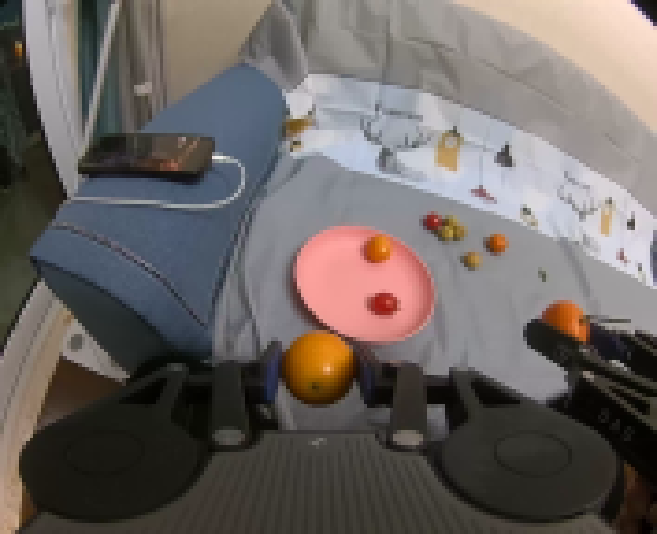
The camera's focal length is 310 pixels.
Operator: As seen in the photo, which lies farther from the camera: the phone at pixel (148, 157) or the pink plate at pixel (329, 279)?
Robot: The pink plate.
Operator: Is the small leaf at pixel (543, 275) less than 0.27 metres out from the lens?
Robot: No.
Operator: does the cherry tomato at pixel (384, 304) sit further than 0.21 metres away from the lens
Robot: Yes.
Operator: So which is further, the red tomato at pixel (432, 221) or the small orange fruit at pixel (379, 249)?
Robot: The red tomato.
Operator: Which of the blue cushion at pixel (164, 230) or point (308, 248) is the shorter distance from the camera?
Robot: The blue cushion at pixel (164, 230).
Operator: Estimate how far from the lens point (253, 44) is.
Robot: 0.565 metres.
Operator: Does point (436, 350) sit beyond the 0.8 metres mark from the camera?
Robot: No.
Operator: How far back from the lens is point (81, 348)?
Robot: 0.669 metres.
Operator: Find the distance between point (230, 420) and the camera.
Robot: 0.067 metres.
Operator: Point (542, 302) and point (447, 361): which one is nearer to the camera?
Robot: Point (447, 361).
